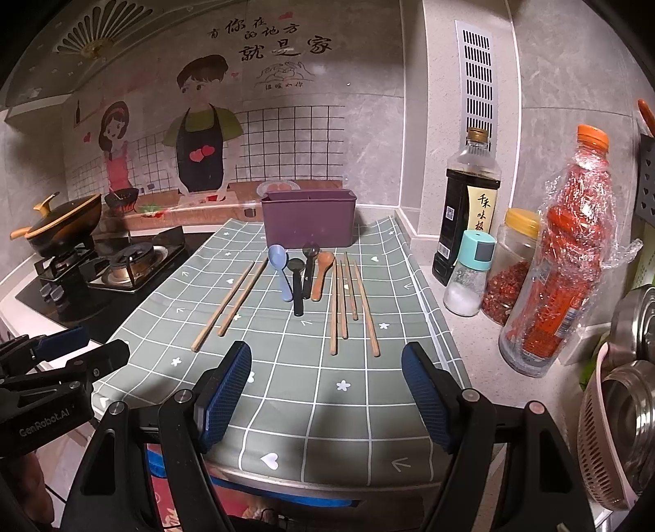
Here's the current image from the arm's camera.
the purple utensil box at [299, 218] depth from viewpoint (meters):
0.480
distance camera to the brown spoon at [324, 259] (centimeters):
45.2
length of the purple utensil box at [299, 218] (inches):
7.0
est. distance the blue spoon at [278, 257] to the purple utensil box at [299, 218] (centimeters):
9.1
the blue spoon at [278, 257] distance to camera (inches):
17.6
